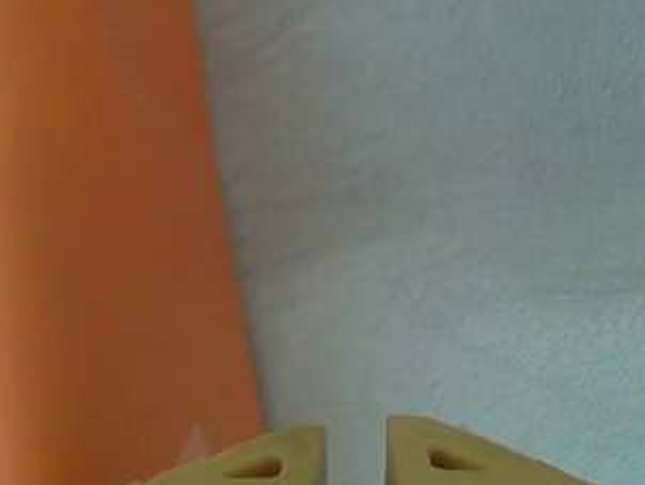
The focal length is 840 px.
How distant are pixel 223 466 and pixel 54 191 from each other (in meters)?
0.04

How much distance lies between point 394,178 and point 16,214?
0.244 ft

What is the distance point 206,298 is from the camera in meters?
0.15

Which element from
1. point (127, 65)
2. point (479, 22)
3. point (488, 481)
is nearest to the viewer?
point (488, 481)

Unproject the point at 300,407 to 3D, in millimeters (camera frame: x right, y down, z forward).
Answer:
(-4, 31, 163)

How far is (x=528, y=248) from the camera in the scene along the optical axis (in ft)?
0.49

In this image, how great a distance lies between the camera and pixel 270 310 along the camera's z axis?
163 mm

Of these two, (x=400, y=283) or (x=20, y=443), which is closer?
(x=20, y=443)

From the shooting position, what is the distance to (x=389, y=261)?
0.16m

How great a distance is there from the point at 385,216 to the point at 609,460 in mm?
58

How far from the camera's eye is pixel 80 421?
0.11m

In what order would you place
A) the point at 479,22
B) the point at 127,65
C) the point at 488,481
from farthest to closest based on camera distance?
the point at 479,22
the point at 127,65
the point at 488,481

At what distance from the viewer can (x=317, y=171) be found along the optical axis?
0.522 feet

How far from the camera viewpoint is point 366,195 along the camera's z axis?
0.16 m

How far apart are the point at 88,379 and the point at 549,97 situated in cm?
9.1

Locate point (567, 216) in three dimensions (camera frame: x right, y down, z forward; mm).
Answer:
(44, -5, 148)

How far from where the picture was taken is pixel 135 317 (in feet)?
0.40

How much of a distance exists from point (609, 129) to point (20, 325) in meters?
0.10

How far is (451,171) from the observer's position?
0.15 metres

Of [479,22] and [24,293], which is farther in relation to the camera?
[479,22]

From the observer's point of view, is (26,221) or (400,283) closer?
(26,221)

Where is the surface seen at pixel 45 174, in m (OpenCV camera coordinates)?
(-0.035, -0.009, 0.106)

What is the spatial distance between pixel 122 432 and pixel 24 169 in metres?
0.04
